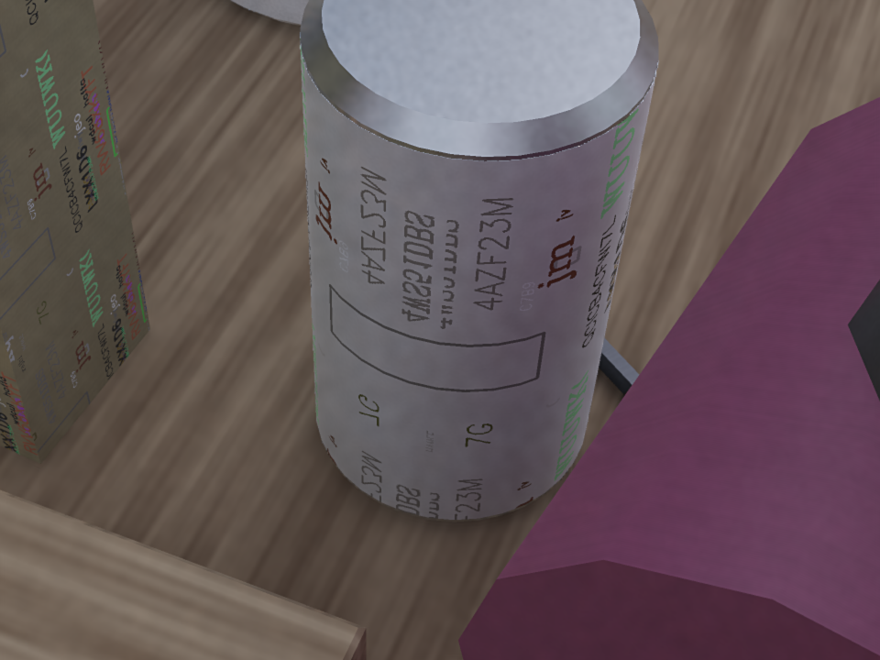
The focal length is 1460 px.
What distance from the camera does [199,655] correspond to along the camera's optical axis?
28.2 cm

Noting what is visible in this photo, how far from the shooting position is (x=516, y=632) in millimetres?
194

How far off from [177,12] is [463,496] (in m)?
0.207

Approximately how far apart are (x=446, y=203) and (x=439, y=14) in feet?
0.119

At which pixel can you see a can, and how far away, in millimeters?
(466, 236), 262 millimeters

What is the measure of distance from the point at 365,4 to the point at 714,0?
0.765 feet

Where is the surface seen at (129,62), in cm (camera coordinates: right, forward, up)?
(-9.4, 43.9, 8.1)

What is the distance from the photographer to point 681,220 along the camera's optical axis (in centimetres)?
40.5

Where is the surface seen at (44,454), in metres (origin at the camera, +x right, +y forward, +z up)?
(-0.093, 0.343, -0.029)

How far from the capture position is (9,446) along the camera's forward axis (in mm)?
345

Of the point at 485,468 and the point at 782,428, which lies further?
the point at 485,468

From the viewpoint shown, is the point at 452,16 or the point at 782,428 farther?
the point at 452,16

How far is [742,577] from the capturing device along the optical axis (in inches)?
6.34

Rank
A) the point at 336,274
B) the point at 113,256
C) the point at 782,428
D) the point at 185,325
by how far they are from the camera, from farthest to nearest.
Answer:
the point at 185,325
the point at 113,256
the point at 336,274
the point at 782,428

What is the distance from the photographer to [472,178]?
0.251 metres

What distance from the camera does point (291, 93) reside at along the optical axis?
1.420 ft

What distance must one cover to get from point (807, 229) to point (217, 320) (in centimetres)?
19.9

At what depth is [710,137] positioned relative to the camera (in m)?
0.428
